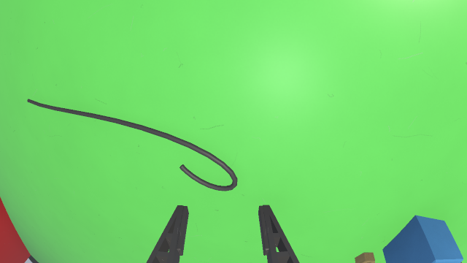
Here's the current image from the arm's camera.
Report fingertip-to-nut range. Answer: roughly 12.0 cm
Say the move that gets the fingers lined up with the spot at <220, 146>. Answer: Correction is 0.1 cm to the left and 3.6 cm up.
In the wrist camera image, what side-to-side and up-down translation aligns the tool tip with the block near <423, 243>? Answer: 12.7 cm to the right and 0.7 cm down, then it's aligned.
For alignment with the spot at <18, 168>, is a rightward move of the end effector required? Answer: No.
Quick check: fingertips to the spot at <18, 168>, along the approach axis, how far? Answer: 7.7 cm ahead.
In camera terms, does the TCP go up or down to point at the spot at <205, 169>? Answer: Up from the camera's view.
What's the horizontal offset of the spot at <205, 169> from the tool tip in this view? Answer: 1.0 cm to the left.
